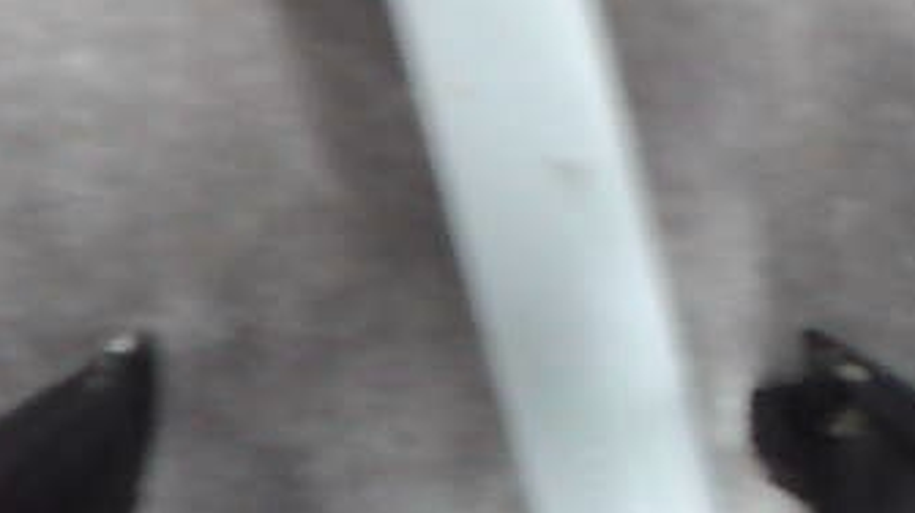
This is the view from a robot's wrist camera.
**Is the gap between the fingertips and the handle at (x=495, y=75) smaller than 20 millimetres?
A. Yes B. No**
B. No

